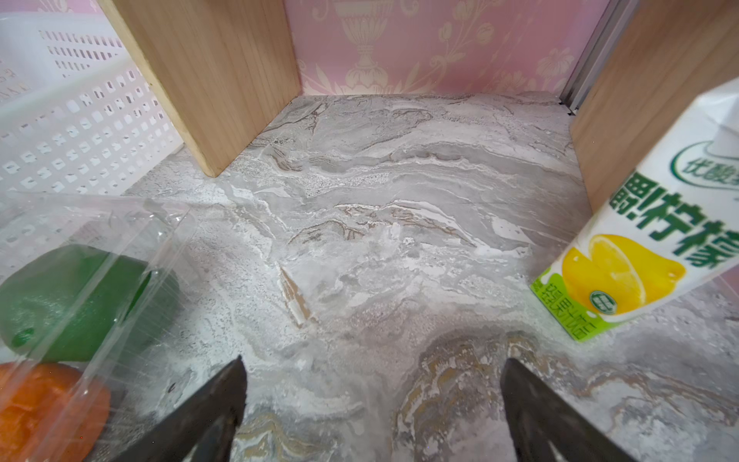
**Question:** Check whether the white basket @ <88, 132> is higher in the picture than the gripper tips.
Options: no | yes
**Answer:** yes

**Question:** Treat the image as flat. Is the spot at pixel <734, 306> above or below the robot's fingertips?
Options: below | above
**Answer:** above

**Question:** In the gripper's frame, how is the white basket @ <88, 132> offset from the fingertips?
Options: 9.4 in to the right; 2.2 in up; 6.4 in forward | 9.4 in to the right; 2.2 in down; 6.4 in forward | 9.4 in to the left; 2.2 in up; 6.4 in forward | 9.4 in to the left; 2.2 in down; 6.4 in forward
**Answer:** 9.4 in to the left; 2.2 in up; 6.4 in forward

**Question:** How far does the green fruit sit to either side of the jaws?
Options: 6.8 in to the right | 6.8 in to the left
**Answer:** 6.8 in to the left

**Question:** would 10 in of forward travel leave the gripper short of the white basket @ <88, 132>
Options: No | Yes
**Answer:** No

